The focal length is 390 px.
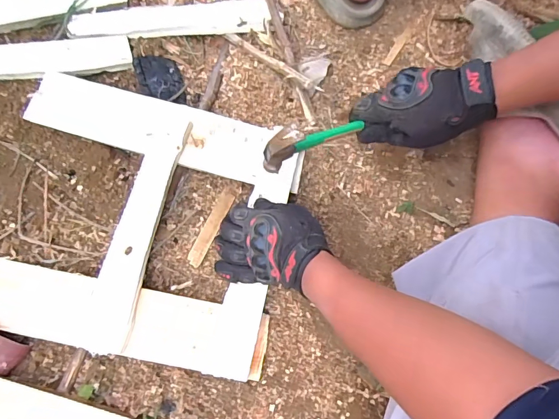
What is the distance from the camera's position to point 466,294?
40.3 centimetres

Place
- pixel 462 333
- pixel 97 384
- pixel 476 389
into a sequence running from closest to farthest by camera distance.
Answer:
pixel 476 389 < pixel 462 333 < pixel 97 384

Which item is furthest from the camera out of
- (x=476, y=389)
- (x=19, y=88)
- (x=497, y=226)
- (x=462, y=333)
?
(x=19, y=88)

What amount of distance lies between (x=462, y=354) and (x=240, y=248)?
291mm

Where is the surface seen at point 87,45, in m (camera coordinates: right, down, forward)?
(-0.297, -0.254, 0.609)

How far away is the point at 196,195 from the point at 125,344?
0.229 meters

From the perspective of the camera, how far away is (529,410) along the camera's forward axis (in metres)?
0.243

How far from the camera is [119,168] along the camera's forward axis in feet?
1.974

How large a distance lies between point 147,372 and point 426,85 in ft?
1.673

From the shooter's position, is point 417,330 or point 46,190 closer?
point 417,330

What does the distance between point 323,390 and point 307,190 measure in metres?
0.269

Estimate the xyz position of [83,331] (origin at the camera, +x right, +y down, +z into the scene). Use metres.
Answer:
(-0.253, 0.158, 0.510)

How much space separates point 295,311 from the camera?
21.22 inches

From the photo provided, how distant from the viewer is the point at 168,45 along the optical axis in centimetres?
63.7

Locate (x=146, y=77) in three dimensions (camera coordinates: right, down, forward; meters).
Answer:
(-0.206, -0.204, 0.609)

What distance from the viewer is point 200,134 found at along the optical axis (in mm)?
577

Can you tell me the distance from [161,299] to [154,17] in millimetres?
446

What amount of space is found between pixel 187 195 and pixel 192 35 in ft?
0.890

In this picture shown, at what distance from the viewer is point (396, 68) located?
601mm

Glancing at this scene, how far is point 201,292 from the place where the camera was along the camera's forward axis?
57.3cm

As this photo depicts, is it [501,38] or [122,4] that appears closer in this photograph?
[501,38]

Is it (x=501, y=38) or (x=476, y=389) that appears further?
(x=501, y=38)

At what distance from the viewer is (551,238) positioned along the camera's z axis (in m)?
0.411
